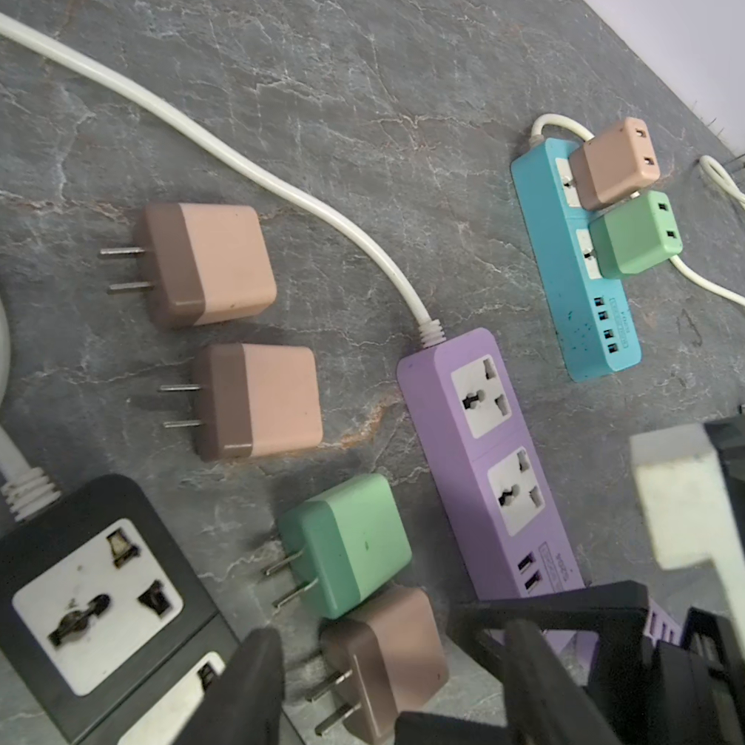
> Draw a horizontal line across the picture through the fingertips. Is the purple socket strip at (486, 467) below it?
no
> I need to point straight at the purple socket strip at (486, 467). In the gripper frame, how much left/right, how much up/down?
5.4 cm right and 6.4 cm down
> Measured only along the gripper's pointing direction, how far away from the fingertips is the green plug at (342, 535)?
9.2 cm
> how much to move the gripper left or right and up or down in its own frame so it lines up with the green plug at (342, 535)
1.4 cm left and 5.8 cm down
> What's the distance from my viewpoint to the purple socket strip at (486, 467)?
25.0 cm
